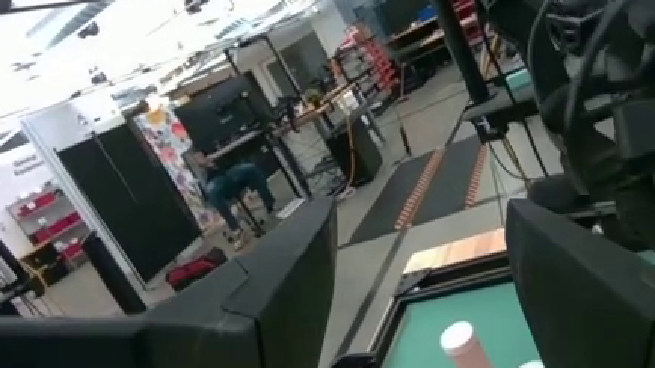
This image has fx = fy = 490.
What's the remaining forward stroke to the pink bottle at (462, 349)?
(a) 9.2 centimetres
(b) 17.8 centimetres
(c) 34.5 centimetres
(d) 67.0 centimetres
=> b
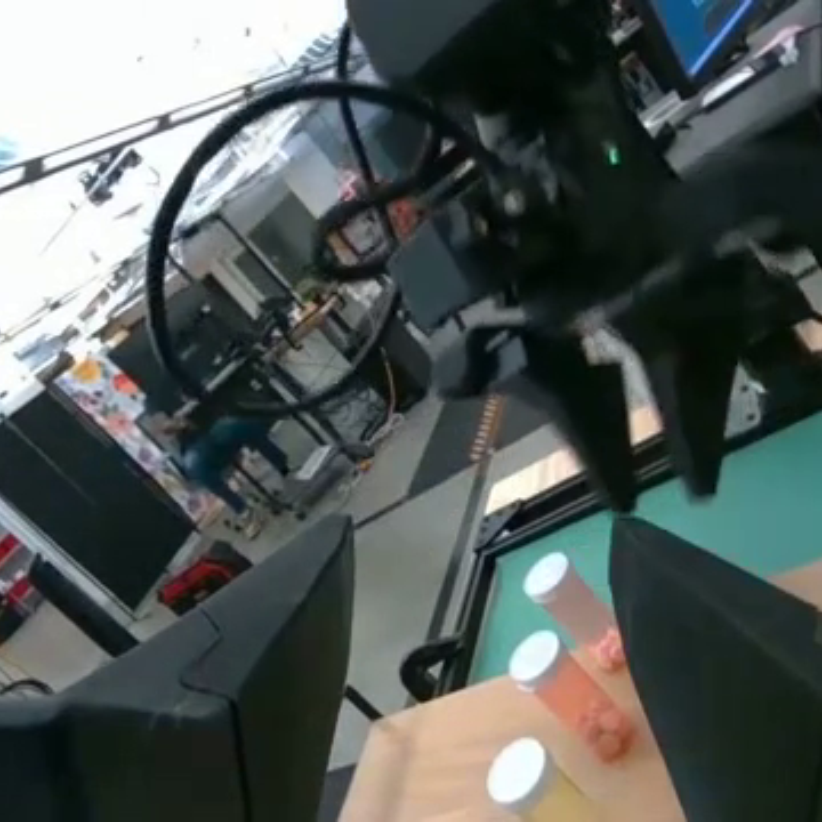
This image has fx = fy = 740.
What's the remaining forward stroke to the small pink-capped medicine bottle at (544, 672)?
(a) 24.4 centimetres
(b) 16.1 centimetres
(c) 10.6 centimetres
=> b
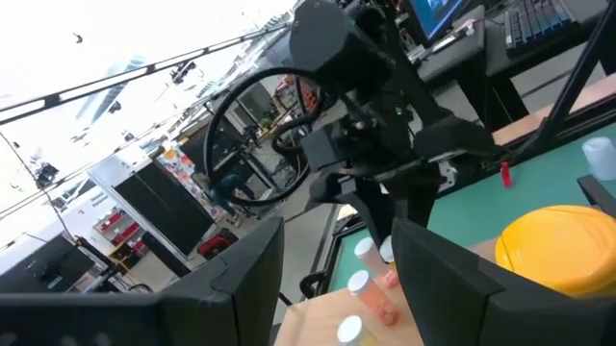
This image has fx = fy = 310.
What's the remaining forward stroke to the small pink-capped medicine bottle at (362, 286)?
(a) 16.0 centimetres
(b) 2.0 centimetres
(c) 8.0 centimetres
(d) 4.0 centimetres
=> a
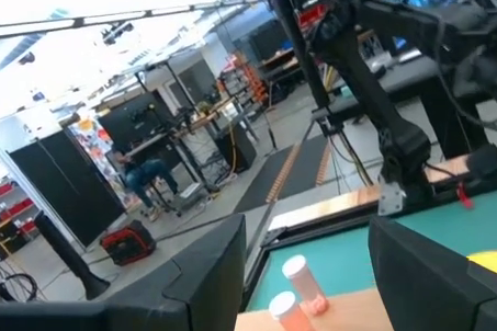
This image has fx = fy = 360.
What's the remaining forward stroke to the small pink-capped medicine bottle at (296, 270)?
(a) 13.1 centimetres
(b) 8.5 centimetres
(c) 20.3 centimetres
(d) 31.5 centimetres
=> c
